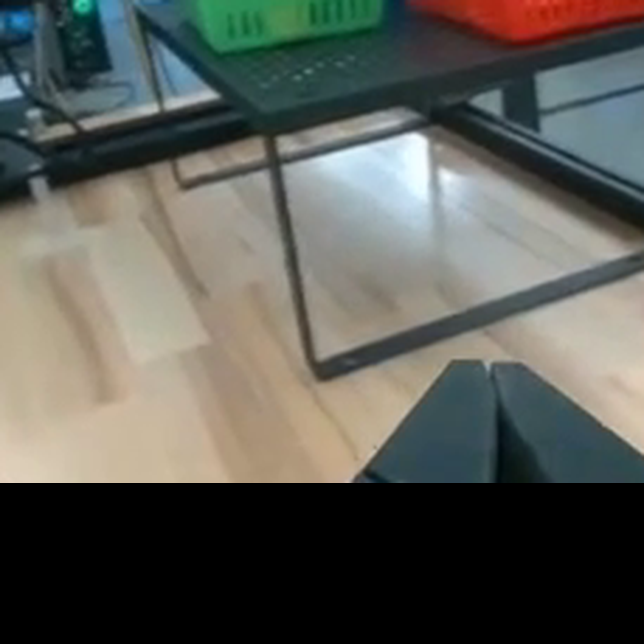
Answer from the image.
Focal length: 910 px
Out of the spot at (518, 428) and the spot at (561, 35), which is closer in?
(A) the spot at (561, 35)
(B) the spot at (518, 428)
B

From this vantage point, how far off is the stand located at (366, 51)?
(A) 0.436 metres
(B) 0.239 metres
A

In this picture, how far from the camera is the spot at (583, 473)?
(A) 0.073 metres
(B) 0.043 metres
A

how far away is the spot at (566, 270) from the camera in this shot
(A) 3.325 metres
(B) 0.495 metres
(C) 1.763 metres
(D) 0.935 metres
B

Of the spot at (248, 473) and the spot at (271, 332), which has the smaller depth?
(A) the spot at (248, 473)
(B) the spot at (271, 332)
A

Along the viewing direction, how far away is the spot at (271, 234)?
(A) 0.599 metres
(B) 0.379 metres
A

